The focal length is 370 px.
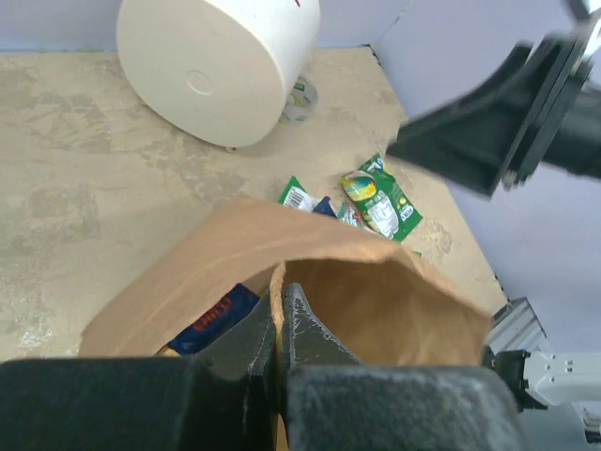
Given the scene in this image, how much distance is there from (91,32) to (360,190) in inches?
19.79

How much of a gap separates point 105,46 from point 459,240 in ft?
2.557

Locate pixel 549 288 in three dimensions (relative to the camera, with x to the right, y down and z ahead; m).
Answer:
(0.537, 0.132, 0.793)

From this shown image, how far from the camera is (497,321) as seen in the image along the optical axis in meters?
0.780

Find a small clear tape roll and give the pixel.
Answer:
[299,95]

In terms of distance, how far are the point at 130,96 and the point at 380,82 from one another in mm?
583

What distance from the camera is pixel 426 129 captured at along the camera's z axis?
0.844 ft

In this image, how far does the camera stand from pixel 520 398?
55.4cm

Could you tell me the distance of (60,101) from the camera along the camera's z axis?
518 millimetres

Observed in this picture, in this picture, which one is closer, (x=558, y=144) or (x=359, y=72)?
(x=558, y=144)

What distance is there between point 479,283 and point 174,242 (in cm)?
64.7

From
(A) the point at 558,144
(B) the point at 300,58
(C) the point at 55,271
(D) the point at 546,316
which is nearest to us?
(A) the point at 558,144

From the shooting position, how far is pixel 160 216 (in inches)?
20.73

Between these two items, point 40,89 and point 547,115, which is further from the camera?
point 40,89

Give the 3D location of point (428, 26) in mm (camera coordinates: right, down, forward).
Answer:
(286, -467, 837)

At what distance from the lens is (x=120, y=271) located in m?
0.477

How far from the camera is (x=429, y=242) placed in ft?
2.534

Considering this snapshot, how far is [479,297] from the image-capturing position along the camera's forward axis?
0.788 m
